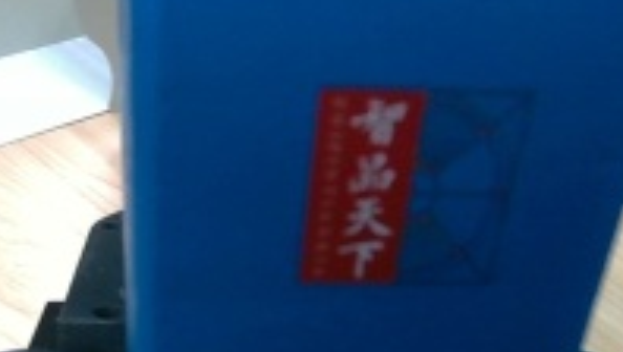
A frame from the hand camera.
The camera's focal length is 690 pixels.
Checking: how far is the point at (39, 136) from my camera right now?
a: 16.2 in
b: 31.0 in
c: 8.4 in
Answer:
a
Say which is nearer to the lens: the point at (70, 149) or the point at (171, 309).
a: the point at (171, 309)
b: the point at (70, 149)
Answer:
a
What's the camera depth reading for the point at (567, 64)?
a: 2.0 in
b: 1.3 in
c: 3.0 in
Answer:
a
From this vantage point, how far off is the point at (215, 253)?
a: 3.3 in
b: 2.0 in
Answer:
b
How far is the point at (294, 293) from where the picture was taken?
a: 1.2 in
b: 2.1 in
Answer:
b
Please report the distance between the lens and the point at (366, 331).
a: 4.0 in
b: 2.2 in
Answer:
b
